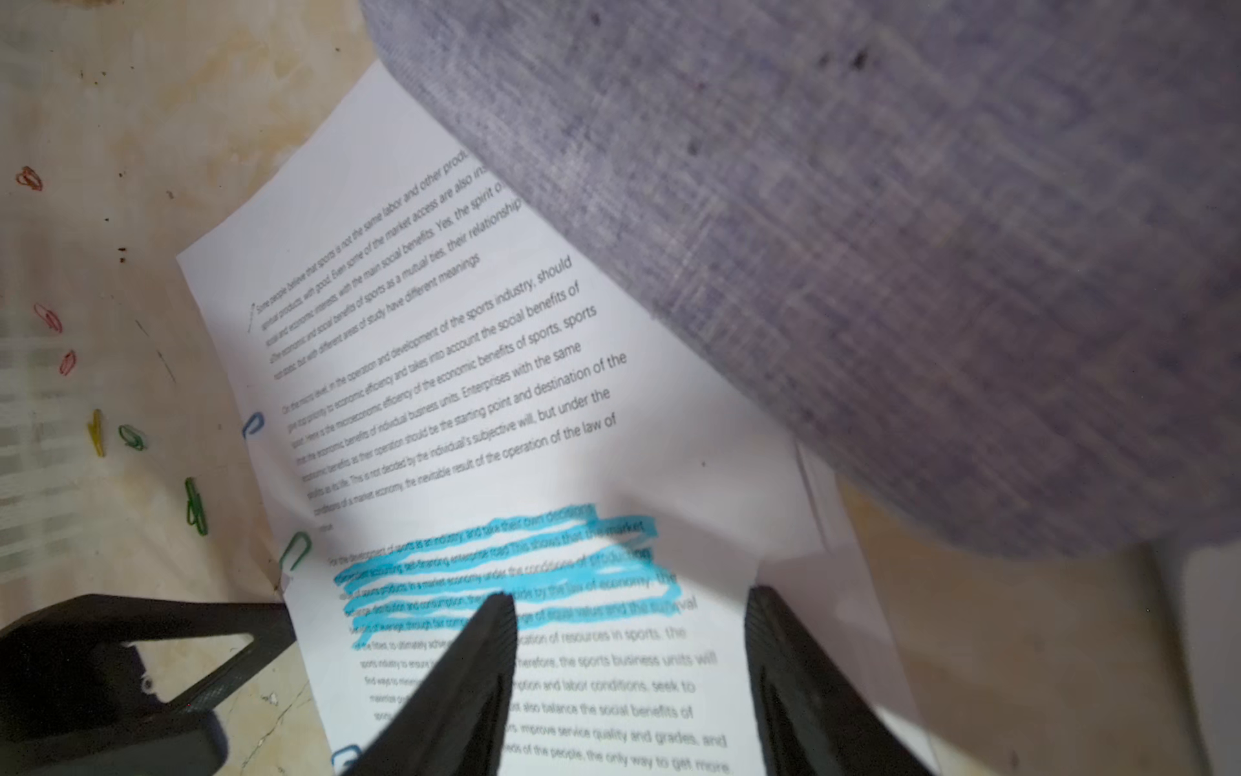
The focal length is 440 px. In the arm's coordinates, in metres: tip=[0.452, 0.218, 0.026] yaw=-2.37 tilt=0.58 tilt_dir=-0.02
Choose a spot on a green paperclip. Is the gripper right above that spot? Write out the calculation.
Green paperclip: pixel (196, 515)
Spot straight below the gripper: (658, 588)
Error right in the image ≈ -0.251 m
Error up in the image ≈ -0.022 m (measured parallel to the ground, though from here the point appears above the landing spot)
Image right, in the arm's axes = (cos(yaw), sin(yaw)) = (cos(-2.37), sin(-2.37)) = (-0.717, -0.697)
Image up, in the arm's axes = (-sin(yaw), cos(yaw)) = (0.697, -0.717)
Move = error right · image right + error up · image up = -0.251 · (-0.717, -0.697) + (-0.022) · (0.697, -0.717) = (0.165, 0.191) m
New position = tip + move = (0.452, 0.218) + (0.165, 0.191) = (0.617, 0.409) m
Distance to move = √(0.165² + 0.191²) = 0.252 m
Lined up (within 0.02 m)? 0.252 ≥ 0.02, so no
